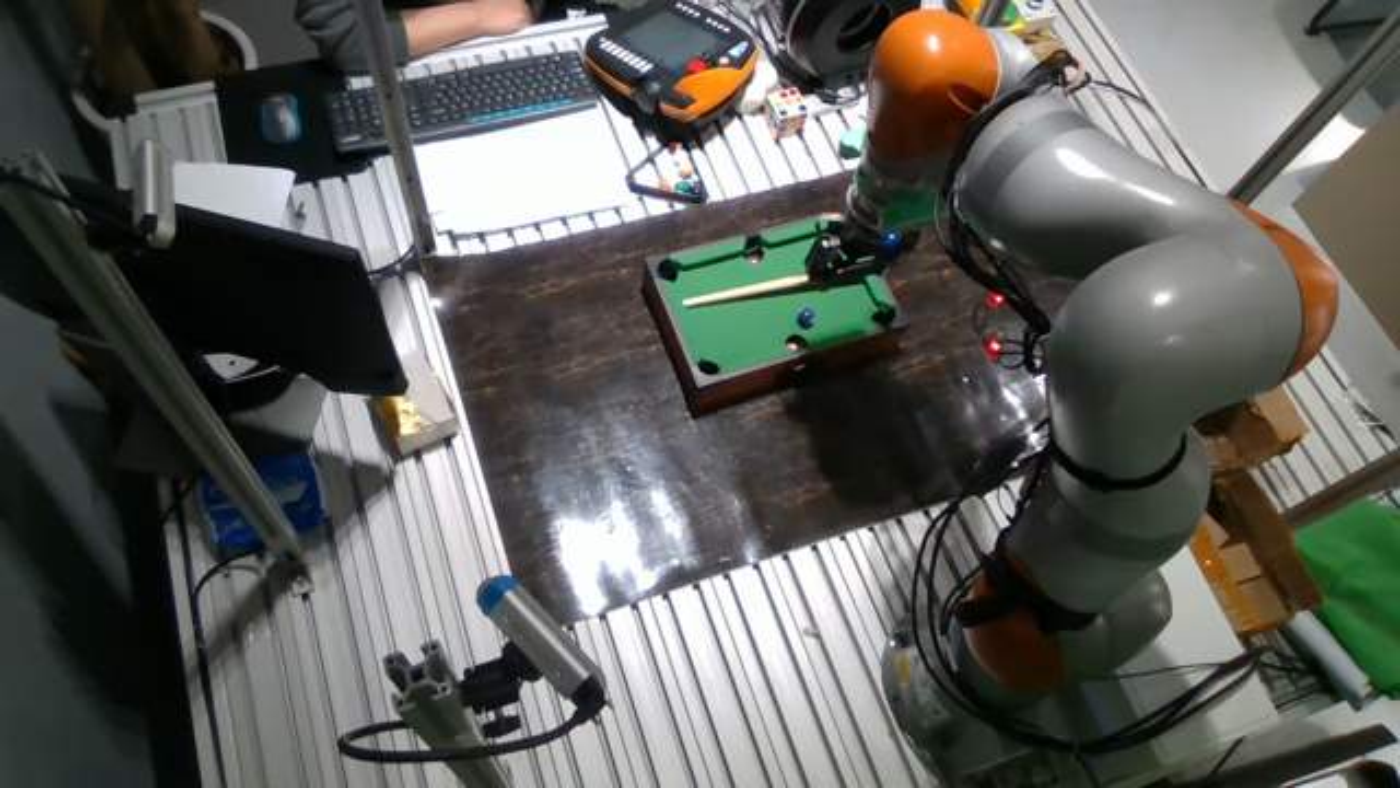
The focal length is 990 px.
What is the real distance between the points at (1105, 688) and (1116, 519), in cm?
23.6
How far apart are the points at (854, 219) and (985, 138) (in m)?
0.33
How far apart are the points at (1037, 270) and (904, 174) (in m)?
0.25
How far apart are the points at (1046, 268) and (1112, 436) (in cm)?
18.2
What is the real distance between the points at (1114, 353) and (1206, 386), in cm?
7.0
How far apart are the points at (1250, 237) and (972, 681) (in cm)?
50.2
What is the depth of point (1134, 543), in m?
0.84
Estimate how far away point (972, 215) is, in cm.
89.5
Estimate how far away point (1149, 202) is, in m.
0.80
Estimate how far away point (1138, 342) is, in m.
0.70
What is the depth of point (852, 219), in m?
1.21
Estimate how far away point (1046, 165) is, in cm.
82.7
